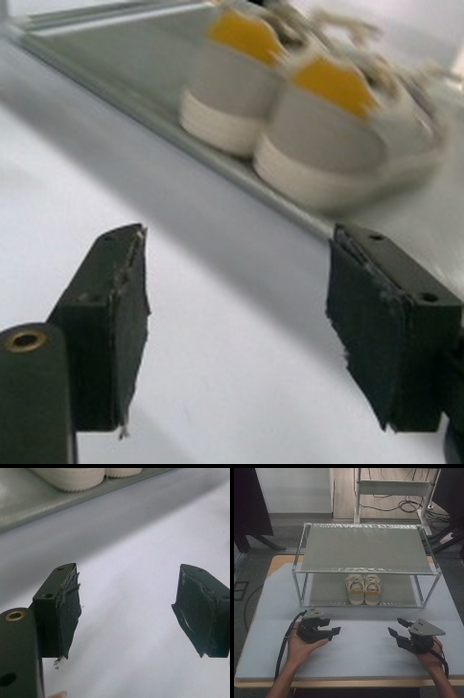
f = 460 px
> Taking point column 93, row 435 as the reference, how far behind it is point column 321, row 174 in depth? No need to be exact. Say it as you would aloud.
four inches
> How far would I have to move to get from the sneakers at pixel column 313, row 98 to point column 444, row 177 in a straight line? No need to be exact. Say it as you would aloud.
five inches
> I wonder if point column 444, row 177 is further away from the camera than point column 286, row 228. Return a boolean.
true
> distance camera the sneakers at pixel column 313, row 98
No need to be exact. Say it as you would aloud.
nine inches
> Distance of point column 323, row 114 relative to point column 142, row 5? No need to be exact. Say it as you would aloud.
twelve inches
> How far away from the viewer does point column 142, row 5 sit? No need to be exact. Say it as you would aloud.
seventeen inches
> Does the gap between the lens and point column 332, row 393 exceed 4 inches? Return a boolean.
true
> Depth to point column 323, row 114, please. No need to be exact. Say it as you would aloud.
nine inches
